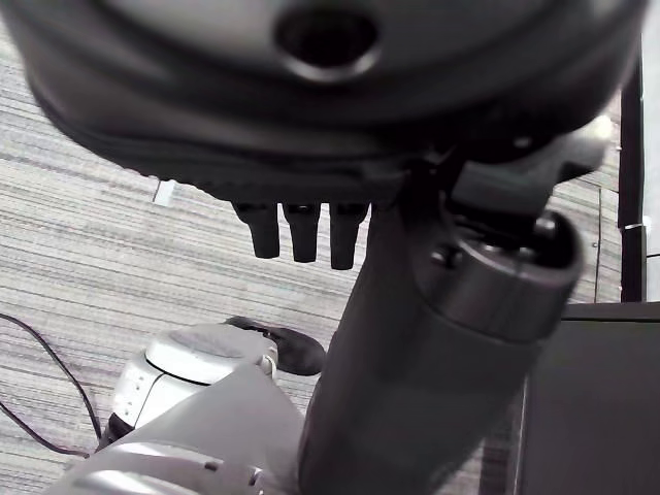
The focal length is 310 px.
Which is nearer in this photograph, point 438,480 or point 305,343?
point 438,480

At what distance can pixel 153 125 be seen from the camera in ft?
0.160

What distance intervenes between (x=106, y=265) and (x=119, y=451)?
508 mm

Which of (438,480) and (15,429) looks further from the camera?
(15,429)

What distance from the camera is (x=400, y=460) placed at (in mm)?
78

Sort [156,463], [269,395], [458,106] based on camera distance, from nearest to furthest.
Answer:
[458,106]
[156,463]
[269,395]

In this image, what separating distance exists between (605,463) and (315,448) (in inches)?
13.01

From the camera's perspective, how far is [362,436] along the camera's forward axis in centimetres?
8.2

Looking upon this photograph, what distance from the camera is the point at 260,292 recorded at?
1.890 ft

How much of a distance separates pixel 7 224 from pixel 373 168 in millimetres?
701

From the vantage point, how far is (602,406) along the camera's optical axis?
11.51 inches

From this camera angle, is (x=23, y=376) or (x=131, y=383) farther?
(x=23, y=376)

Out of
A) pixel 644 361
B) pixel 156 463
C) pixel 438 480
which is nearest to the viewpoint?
pixel 438 480

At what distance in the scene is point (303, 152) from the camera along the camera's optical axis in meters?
0.052

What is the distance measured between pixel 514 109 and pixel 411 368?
1.96 inches

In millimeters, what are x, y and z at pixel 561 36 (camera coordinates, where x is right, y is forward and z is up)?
(28, 38, 27)

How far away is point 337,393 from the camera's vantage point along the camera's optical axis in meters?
0.090

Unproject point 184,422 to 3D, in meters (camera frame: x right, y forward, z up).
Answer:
(-0.074, 0.155, -0.082)

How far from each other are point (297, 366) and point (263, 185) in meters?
0.527

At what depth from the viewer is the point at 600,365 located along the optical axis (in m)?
0.304

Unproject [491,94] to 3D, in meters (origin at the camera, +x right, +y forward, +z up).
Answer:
(0.022, 0.043, 0.023)

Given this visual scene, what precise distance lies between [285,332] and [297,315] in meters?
0.052

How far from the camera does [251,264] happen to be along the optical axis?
0.575 m
